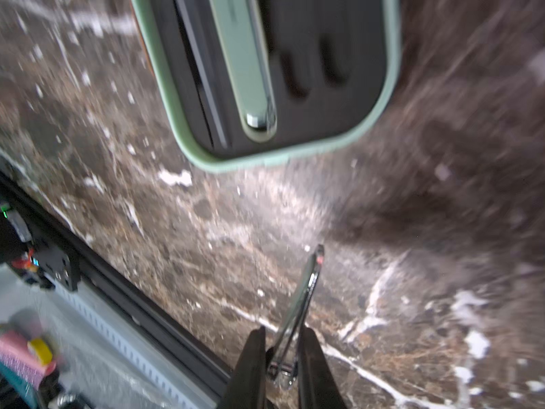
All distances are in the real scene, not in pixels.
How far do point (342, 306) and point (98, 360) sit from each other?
41.0 cm

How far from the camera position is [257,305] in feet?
0.55

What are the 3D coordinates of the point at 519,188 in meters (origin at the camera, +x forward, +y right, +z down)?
(0.085, 0.094, -0.006)

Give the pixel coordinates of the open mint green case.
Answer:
(283, 160)

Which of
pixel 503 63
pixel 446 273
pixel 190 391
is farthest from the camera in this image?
pixel 190 391

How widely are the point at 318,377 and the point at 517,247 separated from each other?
95mm

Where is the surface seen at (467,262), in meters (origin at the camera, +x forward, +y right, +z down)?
(0.100, 0.088, 0.024)

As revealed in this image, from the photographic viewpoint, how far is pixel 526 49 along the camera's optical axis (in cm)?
7.4

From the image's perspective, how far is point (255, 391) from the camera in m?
0.06

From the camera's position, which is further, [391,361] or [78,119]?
[78,119]

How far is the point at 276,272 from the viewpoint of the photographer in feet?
0.49

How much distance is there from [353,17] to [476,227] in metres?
0.09

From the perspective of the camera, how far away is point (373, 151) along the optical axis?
0.338 feet

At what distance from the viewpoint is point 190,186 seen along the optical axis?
15.9cm

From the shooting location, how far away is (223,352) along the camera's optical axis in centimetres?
20.7

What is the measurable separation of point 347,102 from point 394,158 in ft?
0.10

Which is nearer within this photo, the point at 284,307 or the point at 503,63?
the point at 503,63

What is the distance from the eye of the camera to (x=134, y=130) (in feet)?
0.54
